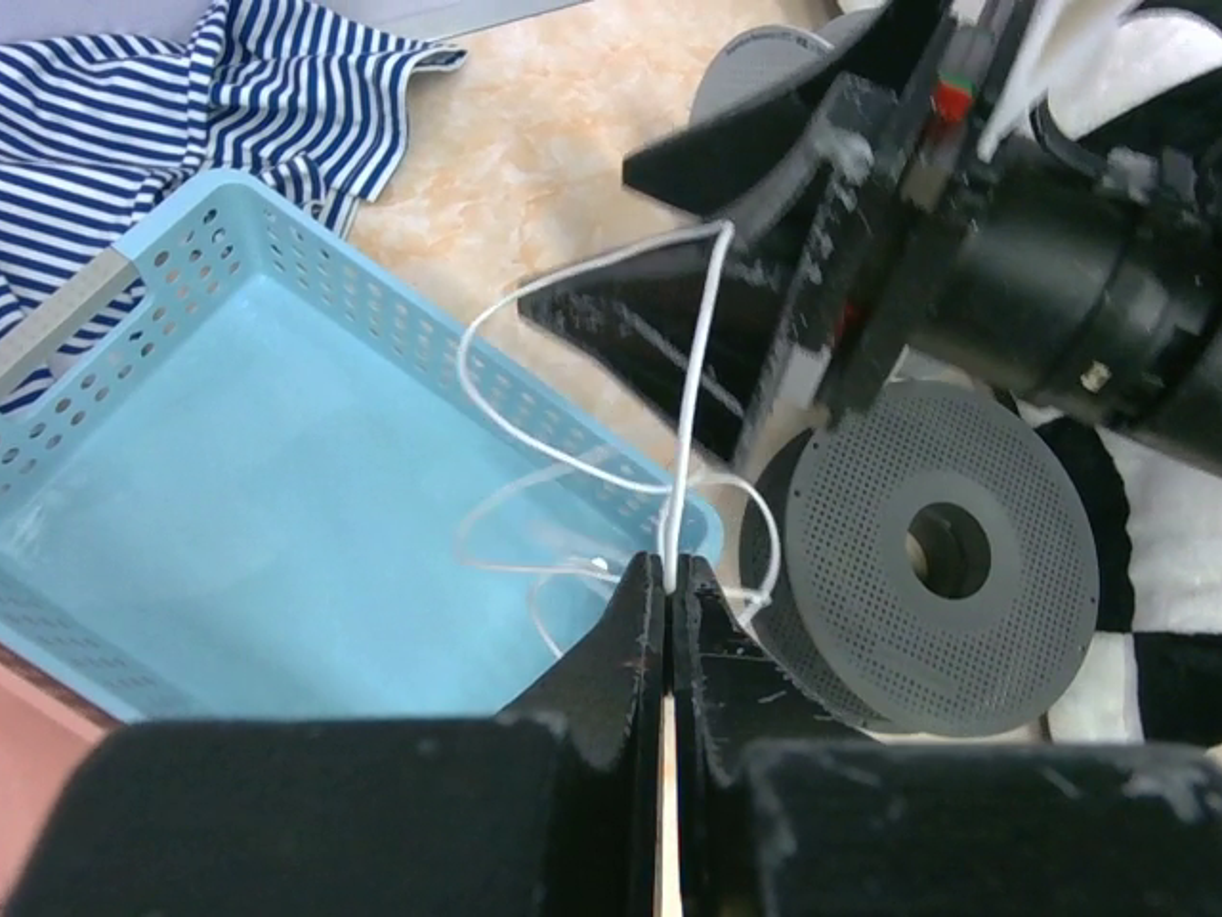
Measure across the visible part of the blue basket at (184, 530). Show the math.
True span ≈ 21.0 cm
Edges: (69, 685), (455, 343)
Span in the image = √((455 − 69)² + (685 − 343)²) = 516 px
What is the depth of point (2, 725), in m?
0.360
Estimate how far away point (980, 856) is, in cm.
3.0
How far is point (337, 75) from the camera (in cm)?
44.3
